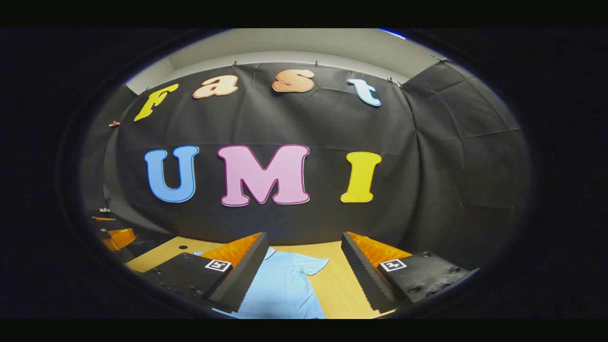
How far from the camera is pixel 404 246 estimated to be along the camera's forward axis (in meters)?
0.758

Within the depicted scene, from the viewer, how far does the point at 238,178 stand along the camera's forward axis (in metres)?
0.572

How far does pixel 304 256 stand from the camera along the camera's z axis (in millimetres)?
616

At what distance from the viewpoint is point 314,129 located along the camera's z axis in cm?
61.6

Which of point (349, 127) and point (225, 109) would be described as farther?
point (349, 127)

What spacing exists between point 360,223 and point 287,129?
64.6cm

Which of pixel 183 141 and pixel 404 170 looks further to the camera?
pixel 404 170

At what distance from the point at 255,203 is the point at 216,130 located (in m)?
0.388

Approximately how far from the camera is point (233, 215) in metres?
0.586

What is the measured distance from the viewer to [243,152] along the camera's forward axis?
564 mm

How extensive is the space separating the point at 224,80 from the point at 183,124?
32.3 centimetres

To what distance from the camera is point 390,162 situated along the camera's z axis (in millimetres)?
721

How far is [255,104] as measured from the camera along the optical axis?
0.555 m

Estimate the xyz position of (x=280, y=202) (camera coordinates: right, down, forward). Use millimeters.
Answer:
(-103, 131, 624)

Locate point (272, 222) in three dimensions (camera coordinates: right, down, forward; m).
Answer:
(-0.142, 0.238, 0.632)

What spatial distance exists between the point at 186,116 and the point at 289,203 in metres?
0.688

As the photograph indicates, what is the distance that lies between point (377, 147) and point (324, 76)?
19.50 inches

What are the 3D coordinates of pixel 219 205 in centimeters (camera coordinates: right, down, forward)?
(-36.9, 15.0, 56.7)

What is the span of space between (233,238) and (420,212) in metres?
1.064

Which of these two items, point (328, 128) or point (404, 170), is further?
point (404, 170)

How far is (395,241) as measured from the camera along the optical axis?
32.20 inches
